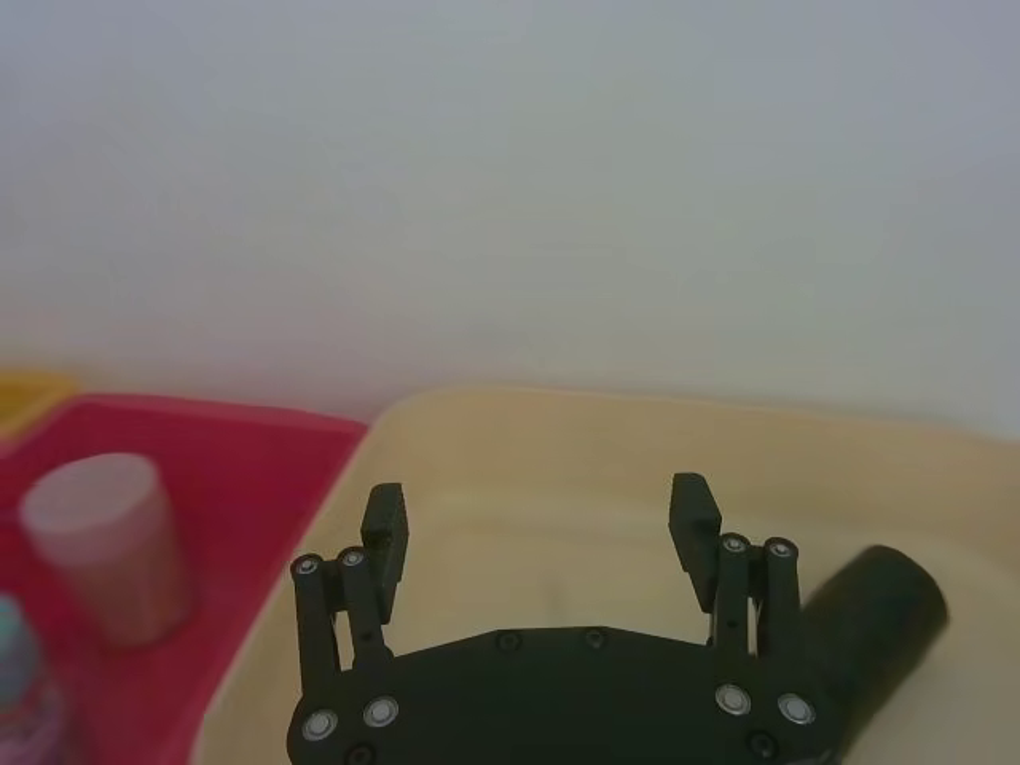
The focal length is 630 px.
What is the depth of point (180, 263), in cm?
36.0
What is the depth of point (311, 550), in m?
0.25
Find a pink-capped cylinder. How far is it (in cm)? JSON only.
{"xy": [98, 518], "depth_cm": 24.8}
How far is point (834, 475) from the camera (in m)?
0.34
